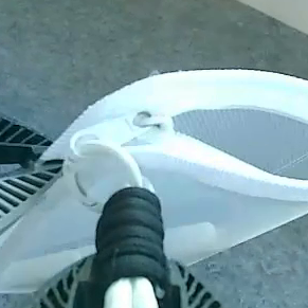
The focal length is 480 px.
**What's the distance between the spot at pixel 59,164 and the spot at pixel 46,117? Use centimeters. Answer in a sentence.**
A string stretched from the spot at pixel 59,164 to the spot at pixel 46,117 would measure 27.2 cm.

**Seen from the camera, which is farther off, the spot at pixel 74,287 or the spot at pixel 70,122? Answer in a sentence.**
In terms of distance to the camera, between the spot at pixel 74,287 and the spot at pixel 70,122 the larger belongs to the spot at pixel 70,122.

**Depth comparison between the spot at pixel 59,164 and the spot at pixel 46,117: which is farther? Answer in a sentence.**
Of the pair the spot at pixel 59,164 and the spot at pixel 46,117, the one farther out is the spot at pixel 46,117.

